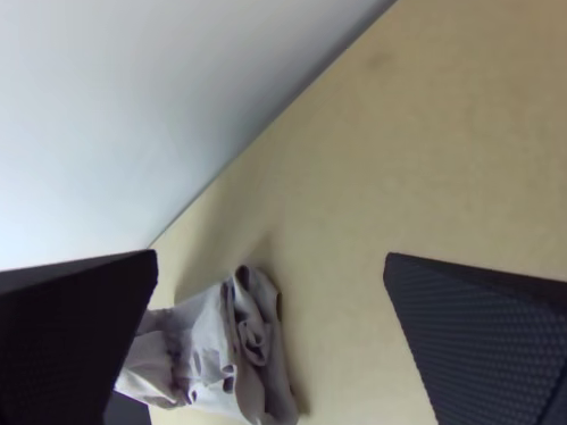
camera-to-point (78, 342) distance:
7 centimeters
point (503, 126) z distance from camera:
24 centimeters
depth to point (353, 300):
36 centimeters
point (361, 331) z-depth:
35 centimeters
